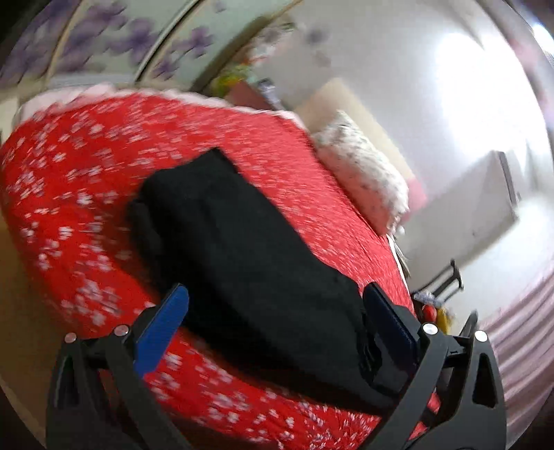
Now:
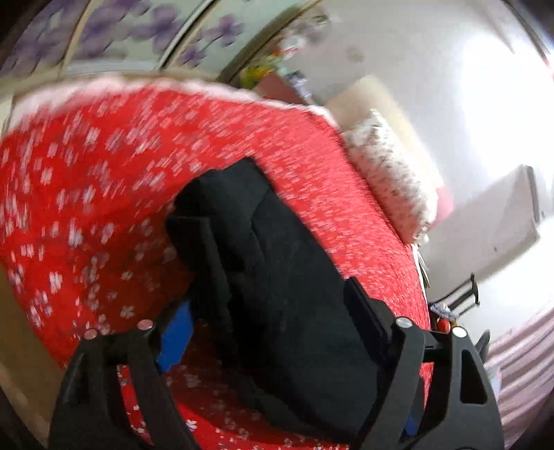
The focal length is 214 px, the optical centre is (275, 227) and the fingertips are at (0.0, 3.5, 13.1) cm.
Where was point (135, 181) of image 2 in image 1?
[131, 163]
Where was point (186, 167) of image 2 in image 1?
[169, 155]
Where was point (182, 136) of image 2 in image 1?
[165, 131]
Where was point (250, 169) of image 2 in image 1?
[216, 159]
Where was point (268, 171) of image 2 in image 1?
[237, 163]
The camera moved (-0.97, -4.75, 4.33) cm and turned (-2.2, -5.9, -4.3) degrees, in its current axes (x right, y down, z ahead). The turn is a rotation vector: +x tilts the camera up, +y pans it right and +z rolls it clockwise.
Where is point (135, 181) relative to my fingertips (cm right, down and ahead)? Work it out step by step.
Same point in image 1: (131, 163)
Lens distortion: too large to triangulate
Depth by eye ≈ 14.7 cm
Right of the camera ≈ -11.7 cm
Down from the camera ≈ -3.8 cm
Offset = (right, down, depth) − fingertips = (-11.7, -3.8, 14.7) − (0.0, 3.5, 13.1) = (-11.7, -7.3, 1.6) cm
If I closed now, would that point be between the fingertips? no
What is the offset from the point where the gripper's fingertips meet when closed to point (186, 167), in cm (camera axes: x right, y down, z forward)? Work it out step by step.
Same point in image 1: (169, 155)
Lens distortion: too large to triangulate
Depth by eye ≈ 20.2 cm
Right of the camera ≈ -9.3 cm
Down from the camera ≈ -6.2 cm
Offset = (right, down, depth) − fingertips = (-9.3, -6.2, 20.2) − (0.0, 3.5, 13.1) = (-9.3, -9.7, 7.1) cm
If I closed now, would that point be between the fingertips? no
